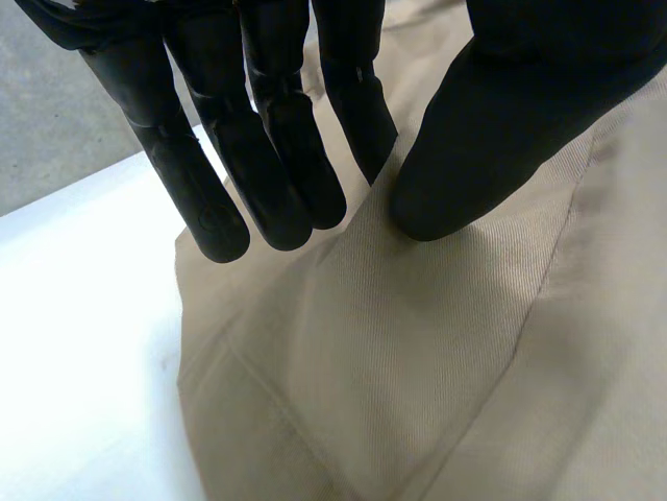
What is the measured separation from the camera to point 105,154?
0.604m

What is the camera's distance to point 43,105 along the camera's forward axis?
0.542 meters

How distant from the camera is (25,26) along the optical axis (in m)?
0.511

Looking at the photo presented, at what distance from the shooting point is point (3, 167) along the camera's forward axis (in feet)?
1.749

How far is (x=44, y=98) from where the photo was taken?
21.29 inches

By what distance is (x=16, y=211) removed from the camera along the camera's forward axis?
532mm

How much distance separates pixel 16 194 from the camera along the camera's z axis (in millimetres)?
549

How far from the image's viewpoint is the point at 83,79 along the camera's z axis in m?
0.562

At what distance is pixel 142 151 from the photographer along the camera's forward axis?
2.016ft
